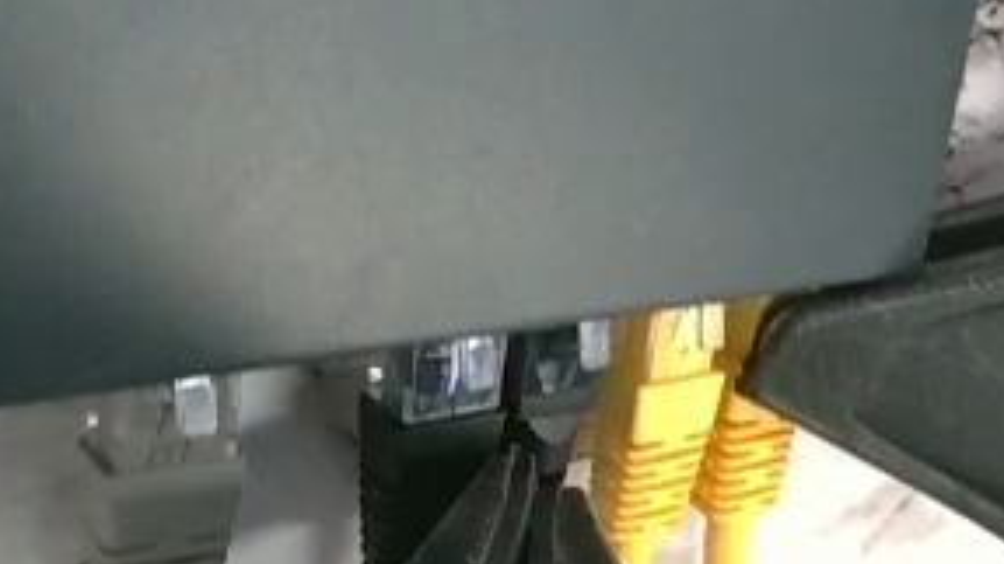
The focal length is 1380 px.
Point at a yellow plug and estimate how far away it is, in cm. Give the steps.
Pixel: (652, 425)
Opposite edges: (595, 431), (700, 457)
Apparent span = sqrt((700 - 595)**2 + (457 - 431)**2) = 108 px
Real span ~ 1.4 cm
Depth = focal length * real span / apparent span = 1380 * 1.4 / 108 = 17.9 cm
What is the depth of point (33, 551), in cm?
13.6
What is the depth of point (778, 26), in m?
0.14
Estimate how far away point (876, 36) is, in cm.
14.5
